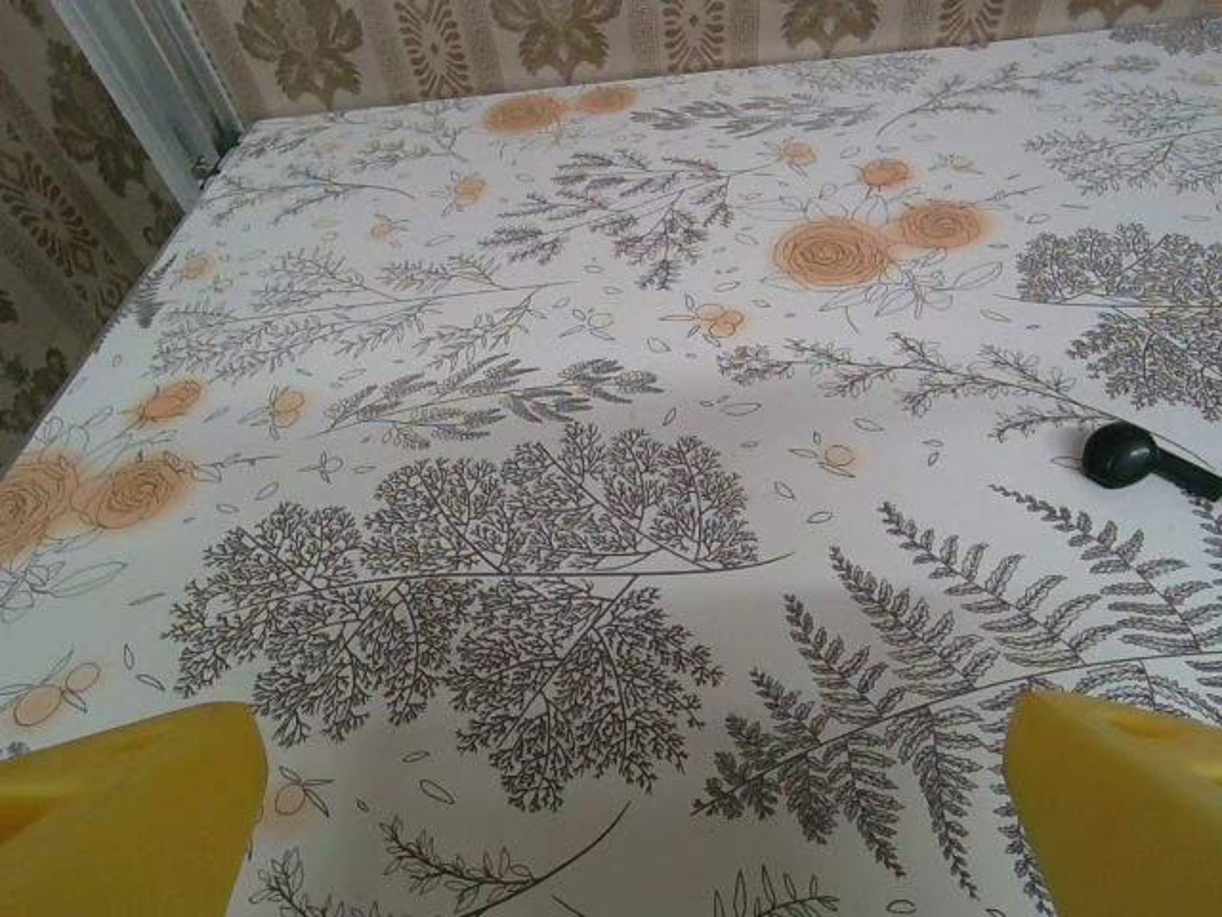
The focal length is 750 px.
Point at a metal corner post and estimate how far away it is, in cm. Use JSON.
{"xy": [144, 86], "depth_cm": 39.5}
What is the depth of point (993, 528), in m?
0.18
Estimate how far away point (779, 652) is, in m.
0.17
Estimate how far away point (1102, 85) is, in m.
0.31
